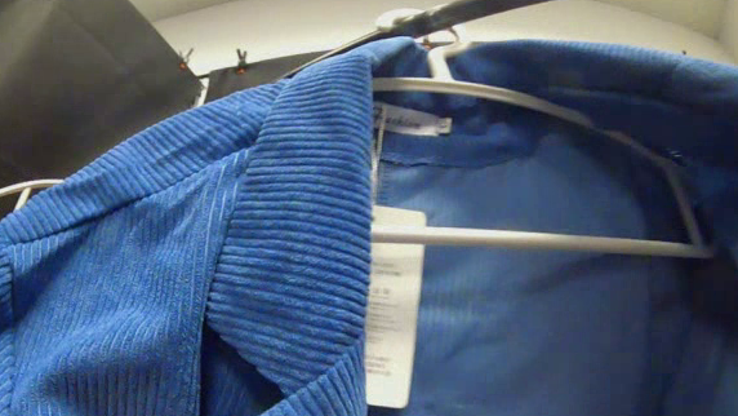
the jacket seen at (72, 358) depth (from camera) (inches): 4
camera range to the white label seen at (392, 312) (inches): 6
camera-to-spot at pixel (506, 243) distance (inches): 6
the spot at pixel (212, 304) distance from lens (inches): 5
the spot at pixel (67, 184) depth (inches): 6
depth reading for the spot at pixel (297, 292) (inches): 5
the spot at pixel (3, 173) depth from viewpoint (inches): 19
